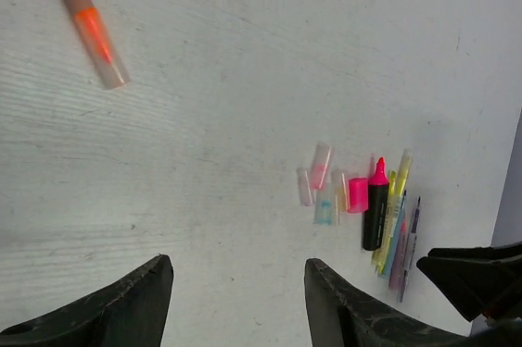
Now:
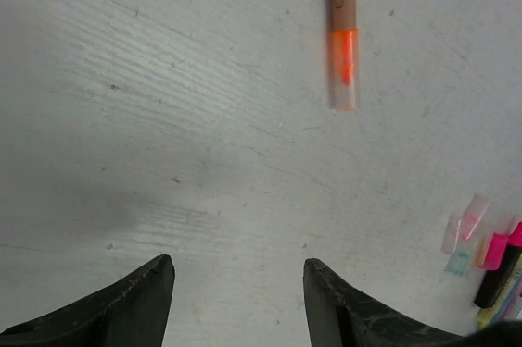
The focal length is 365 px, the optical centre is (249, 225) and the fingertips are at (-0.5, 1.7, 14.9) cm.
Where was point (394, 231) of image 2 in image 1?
[236, 195]
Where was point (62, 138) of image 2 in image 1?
out of view
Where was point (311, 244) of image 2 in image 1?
[141, 223]
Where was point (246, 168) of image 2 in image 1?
[27, 162]
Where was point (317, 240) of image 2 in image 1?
[145, 218]
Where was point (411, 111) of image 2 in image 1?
[205, 78]
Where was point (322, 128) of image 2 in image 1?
[105, 109]
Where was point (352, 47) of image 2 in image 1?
[96, 25]
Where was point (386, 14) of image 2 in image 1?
out of view
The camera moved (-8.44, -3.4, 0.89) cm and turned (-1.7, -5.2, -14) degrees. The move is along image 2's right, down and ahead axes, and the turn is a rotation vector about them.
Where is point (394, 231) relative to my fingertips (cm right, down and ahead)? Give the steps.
In image 1: (236, 195)
Lens distortion: small
Corrected for the turn = (236, 195) rotated by (1.7, 5.2, 14) degrees = (278, 186)
Disparity in x = 278 − 394 = -116 px
Pixels from centre = 278 − 249 = 29 px
Depth = (focal length × move right − pixels from centre × move ahead) / disparity = (365 × (-8.44) − 29 × 0.89) / (-116) = (-3080.6 − 25.81) / (-116) = -3106.41 / (-116) = 26.8 cm
Right of the camera = (x − centre x) × depth / focal length = (394 − 249) × 26.8 / 365 = 10.6 cm
Down from the camera = (y − centre y) × depth / focal length = (231 − 225) × 26.8 / 365 = 0.4 cm
Offset = (right, down, depth) − fingertips = (10.6, 0.4, 26.8) − (-0.5, 1.7, 14.9) = (11.1, -1.3, 11.9) cm
Between the fingers? no
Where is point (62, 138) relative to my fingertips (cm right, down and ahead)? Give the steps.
In image 1: out of view, so can't triangulate
Estimated depth ≈ 14.1 cm
Right of the camera = (x − centre x) × depth / focal length = (62 − 249) × 14.1 / 365 = -7.2 cm
Down from the camera = (y − centre y) × depth / focal length = (138 − 225) × 14.1 / 365 = -3.4 cm
Offset = (right, down, depth) − fingertips = (-7.2, -3.4, 14.1) − (-0.5, 1.7, 14.9) = (-6.7, -5.1, -0.8) cm
Between the fingers? no
